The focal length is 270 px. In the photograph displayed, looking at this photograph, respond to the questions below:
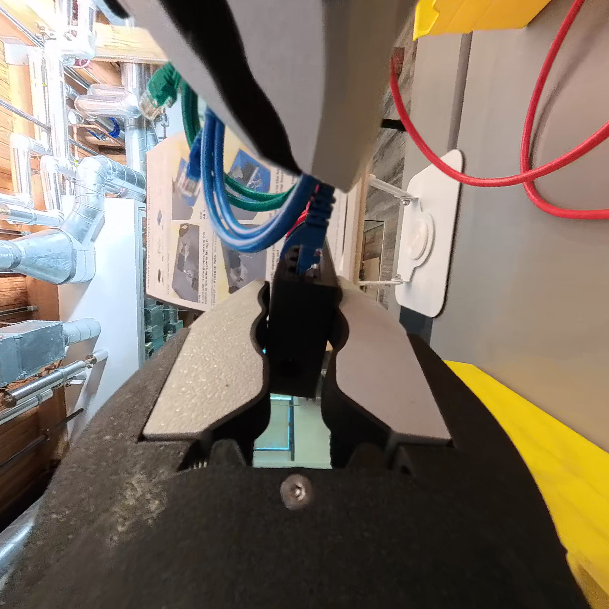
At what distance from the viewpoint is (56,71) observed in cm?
209.1

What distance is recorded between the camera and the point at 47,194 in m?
2.122

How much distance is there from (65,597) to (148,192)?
0.623m

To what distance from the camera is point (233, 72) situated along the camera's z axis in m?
0.069

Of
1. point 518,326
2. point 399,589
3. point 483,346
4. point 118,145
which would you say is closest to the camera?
point 399,589

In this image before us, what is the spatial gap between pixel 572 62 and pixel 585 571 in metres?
0.325

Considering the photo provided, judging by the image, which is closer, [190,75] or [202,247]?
[190,75]

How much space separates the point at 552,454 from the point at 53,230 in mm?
3137

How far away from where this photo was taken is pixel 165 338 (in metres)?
4.210

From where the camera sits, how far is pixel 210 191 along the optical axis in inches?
5.37

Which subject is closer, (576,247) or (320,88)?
(320,88)

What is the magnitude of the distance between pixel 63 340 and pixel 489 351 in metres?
2.912

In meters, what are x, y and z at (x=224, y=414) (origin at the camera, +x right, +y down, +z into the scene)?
(-0.019, 0.026, 0.066)

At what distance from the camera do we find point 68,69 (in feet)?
8.244

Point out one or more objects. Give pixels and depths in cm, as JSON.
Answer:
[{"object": "switch", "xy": [300, 329], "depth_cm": 10.4}]

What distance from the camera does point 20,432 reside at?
8.599ft

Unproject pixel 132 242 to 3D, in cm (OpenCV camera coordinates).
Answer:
(-164.0, -59.5, 257.1)

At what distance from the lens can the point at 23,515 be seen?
2.061m
